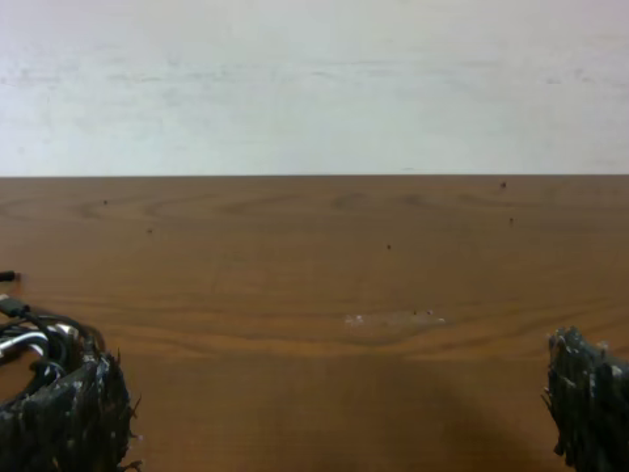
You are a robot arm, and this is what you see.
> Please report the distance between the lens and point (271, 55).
Around 0.538 m
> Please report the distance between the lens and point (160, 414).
Around 0.287 m
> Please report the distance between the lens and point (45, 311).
Around 0.382 m
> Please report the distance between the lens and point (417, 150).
Around 0.585 m
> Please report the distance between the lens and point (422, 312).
Around 0.360 m
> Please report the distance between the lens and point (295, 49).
Around 0.532 m
